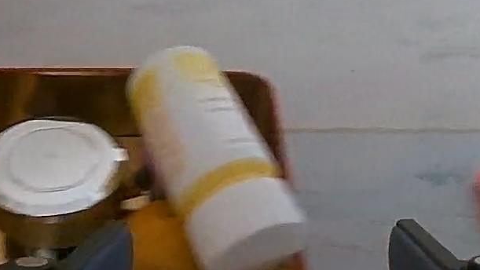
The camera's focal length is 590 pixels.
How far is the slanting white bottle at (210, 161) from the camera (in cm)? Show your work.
Physical size ≈ 4.5 cm
Opposite edges: (164, 185), (260, 137)
Size in the image = sqrt((260 - 164)^2 + (185 - 137)^2) = 107 px
Distance from the camera = focal length * physical size / size in the image = 590 * 4.5 / 107 = 24.8 cm
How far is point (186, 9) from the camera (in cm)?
47.4
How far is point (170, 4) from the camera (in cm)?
47.6
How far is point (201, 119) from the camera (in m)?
0.244
